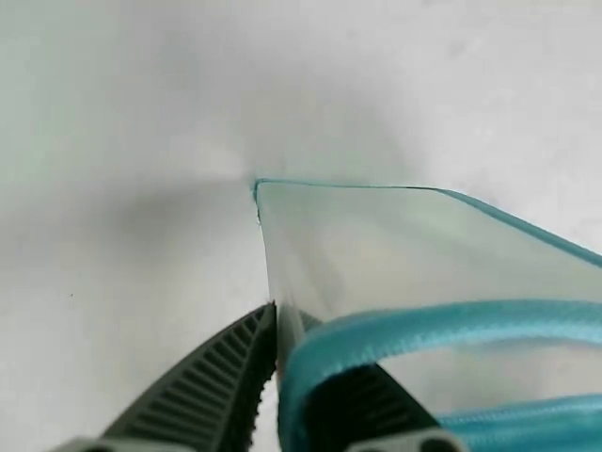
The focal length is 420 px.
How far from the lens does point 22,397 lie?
27.3 cm

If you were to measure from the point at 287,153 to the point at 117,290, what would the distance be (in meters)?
0.15

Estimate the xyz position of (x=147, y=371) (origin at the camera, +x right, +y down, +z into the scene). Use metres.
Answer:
(-0.103, 0.096, 0.284)

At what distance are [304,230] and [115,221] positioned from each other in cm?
13.4

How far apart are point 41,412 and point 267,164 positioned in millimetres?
223

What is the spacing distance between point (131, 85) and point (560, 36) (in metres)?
0.35

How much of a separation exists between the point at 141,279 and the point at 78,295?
0.136 feet

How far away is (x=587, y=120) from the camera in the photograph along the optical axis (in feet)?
1.15

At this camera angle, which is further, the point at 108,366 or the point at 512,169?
the point at 512,169

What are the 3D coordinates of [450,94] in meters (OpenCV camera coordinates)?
(0.119, -0.106, 0.341)

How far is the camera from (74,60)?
31.3 cm

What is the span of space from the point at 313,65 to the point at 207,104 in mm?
88

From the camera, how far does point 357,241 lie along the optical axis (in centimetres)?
28.0

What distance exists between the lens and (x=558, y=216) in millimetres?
336

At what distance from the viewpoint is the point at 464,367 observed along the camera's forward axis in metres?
0.31

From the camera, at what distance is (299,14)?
338mm

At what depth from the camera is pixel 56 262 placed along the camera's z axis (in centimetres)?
28.9

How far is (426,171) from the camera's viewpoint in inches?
12.98

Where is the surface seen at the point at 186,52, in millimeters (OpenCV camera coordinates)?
(-87, -133, 323)

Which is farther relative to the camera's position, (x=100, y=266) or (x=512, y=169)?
(x=512, y=169)
